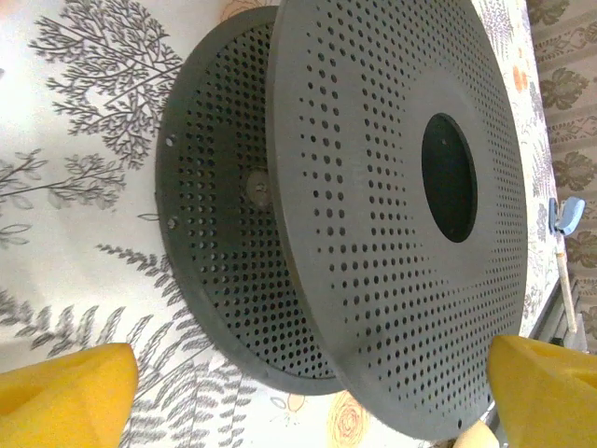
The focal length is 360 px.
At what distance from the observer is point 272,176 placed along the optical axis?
0.271 ft

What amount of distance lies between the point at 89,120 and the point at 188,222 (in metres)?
0.046

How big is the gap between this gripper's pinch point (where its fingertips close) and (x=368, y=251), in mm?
33

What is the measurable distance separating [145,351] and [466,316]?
0.119m

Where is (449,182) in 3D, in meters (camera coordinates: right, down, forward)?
(0.073, -0.021, 0.178)

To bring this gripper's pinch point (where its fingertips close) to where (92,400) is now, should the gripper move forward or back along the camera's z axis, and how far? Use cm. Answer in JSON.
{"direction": "back", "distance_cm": 1.7}

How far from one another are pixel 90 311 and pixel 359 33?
0.119 m

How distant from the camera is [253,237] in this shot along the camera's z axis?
15.3 cm

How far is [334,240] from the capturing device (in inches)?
3.60

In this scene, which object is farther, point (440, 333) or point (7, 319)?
point (440, 333)

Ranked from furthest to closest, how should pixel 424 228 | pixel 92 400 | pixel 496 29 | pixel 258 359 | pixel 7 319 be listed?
1. pixel 496 29
2. pixel 258 359
3. pixel 424 228
4. pixel 7 319
5. pixel 92 400

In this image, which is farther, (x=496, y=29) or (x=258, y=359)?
(x=496, y=29)

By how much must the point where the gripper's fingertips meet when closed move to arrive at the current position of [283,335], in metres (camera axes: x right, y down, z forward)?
(-0.010, 0.015, 0.067)

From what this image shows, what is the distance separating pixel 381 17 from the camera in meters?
0.117

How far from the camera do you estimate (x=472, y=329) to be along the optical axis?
0.473ft

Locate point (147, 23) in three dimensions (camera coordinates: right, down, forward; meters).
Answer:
(-0.056, -0.074, 0.132)

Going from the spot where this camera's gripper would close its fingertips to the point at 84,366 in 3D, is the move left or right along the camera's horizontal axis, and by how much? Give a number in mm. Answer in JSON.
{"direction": "left", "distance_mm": 49}

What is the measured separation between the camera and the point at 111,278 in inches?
4.57

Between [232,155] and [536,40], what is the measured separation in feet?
2.270

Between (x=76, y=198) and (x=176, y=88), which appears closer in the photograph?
(x=76, y=198)

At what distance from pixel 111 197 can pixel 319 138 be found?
7.3cm

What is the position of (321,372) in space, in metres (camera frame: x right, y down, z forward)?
(0.009, 0.071, 0.173)

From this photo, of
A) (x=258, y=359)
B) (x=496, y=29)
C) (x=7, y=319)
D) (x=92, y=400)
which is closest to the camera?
(x=92, y=400)

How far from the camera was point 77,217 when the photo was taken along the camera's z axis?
4.36 inches

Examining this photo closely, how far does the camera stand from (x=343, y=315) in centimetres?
9.2

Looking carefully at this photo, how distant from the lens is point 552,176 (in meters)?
0.599
